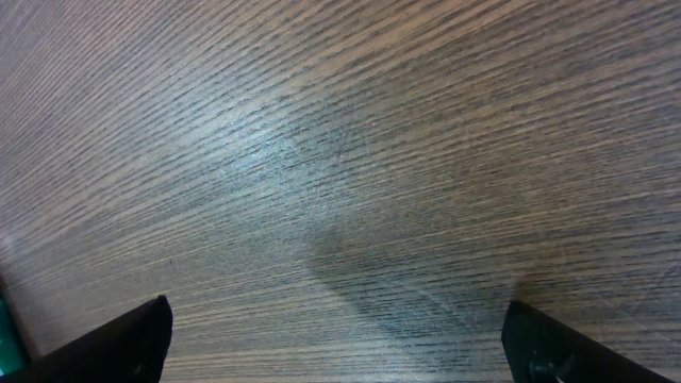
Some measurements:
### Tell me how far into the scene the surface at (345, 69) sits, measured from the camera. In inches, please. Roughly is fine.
4 in

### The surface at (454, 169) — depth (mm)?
98 mm

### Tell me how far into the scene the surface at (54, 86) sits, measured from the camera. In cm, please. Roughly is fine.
17 cm

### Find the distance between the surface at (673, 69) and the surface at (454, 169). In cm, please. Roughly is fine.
5 cm

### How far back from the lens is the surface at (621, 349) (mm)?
89 mm

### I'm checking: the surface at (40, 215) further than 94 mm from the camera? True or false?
True

